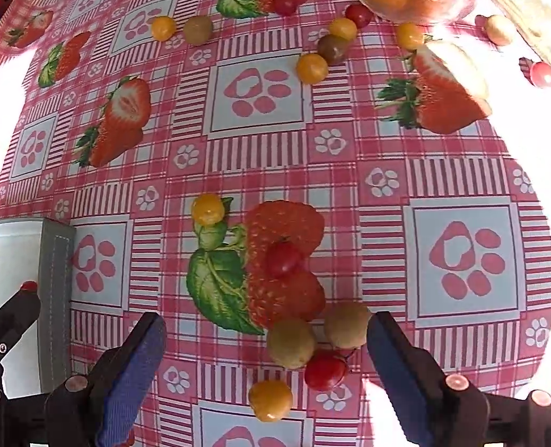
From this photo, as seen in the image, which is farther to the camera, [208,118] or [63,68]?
[63,68]

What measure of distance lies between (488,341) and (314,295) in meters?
0.11

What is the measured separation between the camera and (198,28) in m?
0.23

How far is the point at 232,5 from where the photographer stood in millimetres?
249

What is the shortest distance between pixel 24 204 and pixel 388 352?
1.111ft

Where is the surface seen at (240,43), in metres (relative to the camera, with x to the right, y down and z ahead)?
(-0.027, -0.145, 0.234)

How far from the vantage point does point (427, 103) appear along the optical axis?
18.8cm

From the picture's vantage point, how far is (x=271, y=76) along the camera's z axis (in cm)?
21.9

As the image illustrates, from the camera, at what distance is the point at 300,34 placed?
22.3 centimetres

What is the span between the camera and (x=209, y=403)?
0.18 m

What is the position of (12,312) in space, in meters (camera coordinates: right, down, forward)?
(-0.124, 0.041, 0.113)

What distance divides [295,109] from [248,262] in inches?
4.10

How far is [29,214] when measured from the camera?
252 millimetres

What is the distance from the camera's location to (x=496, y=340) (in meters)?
0.15

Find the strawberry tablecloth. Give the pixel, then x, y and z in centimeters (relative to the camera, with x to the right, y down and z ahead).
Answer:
[380,147], at (6.4, -4.7, 18.9)

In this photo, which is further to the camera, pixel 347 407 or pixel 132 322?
pixel 132 322

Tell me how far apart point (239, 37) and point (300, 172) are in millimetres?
136

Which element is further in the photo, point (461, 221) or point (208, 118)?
point (208, 118)
